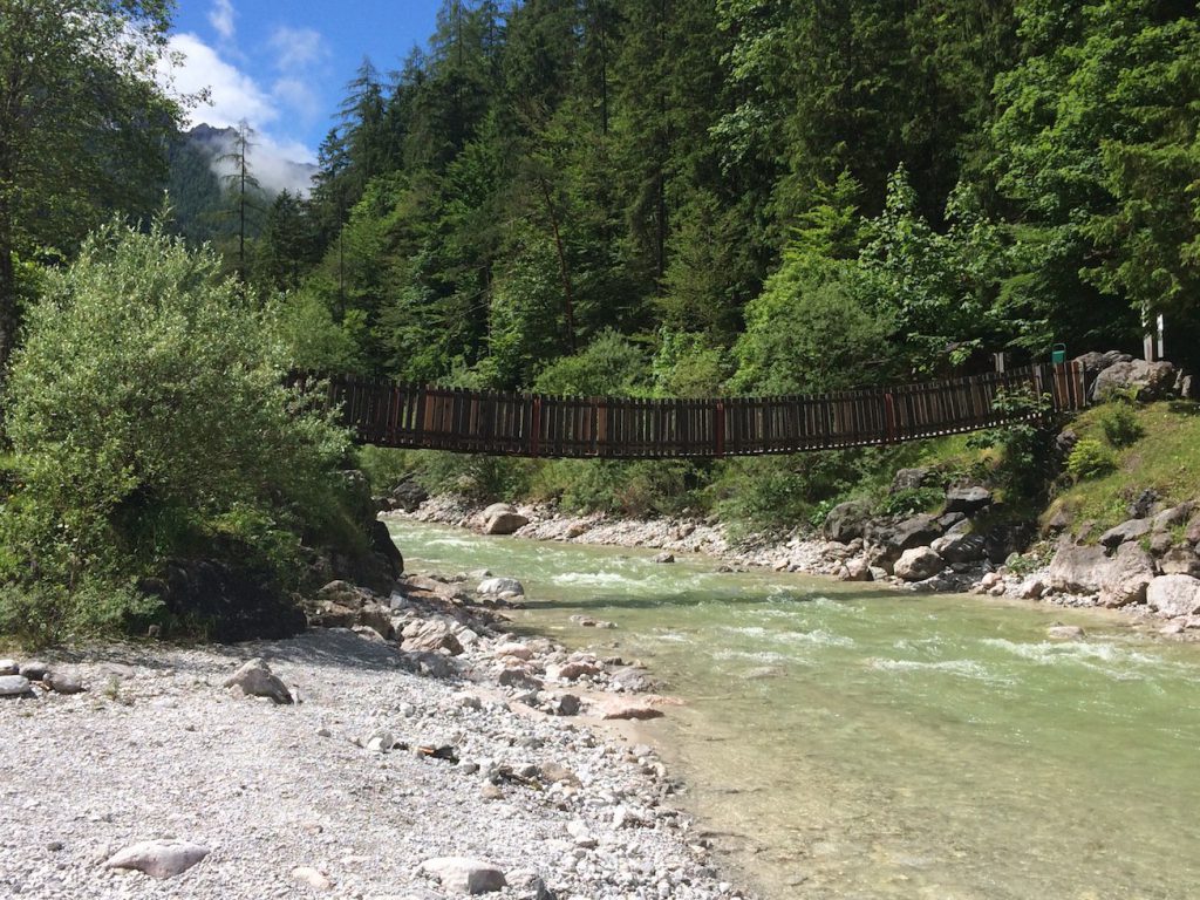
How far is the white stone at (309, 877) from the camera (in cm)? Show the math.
Endpoints: (295, 868), (331, 888)
Physical size ≈ 16.9 cm
Apparent size = sqrt((331 - 295)^2 + (888 - 868)^2) = 41 px
Focal length ≈ 910 px
Depth = focal length * physical size / apparent size = 910 * 16.9 / 41 = 375.1 cm
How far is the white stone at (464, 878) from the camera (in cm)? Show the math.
Endpoints: (421, 869), (506, 882)
Physical size ≈ 37.6 cm
Apparent size = sqrt((506 - 421)^2 + (882 - 869)^2) = 86 px
Depth = focal length * physical size / apparent size = 910 * 37.6 / 86 = 397.9 cm
